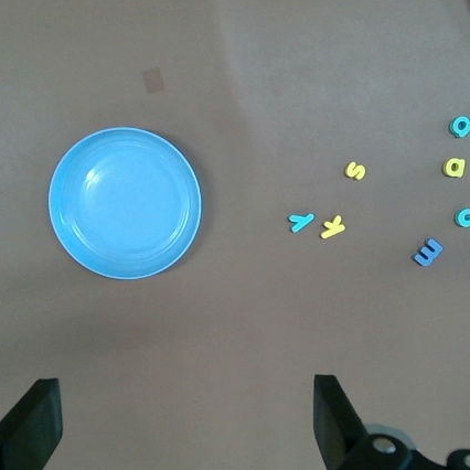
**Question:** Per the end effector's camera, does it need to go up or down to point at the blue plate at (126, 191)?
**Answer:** The gripper, to aim squarely at the blue plate at (126, 191), must move in the image up.

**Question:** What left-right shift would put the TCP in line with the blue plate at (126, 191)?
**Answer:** Measured sideways from the fingers, the position of the blue plate at (126, 191) is 11.0 cm left.

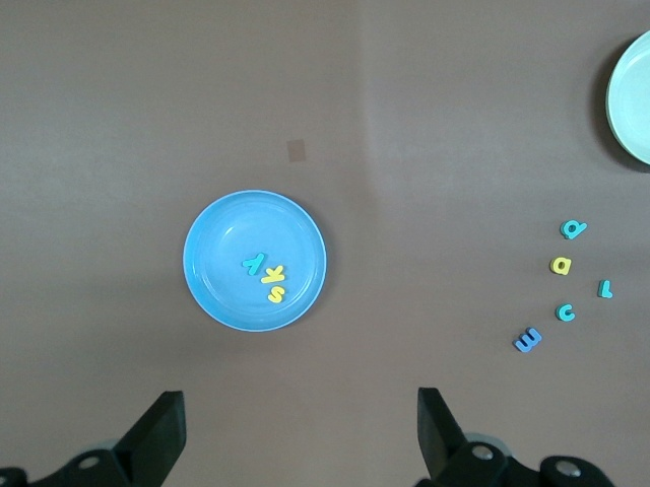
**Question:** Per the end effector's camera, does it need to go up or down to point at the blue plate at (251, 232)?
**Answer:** The gripper, to aim squarely at the blue plate at (251, 232), must move in the image up.

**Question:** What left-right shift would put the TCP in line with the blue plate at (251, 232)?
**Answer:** Measured sideways from the fingers, the position of the blue plate at (251, 232) is 9.9 cm left.

